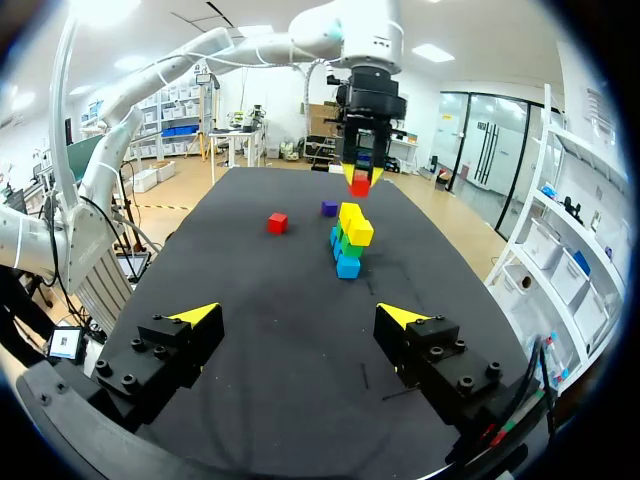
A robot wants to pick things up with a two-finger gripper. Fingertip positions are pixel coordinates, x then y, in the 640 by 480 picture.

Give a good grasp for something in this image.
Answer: [[266, 224], [289, 229]]

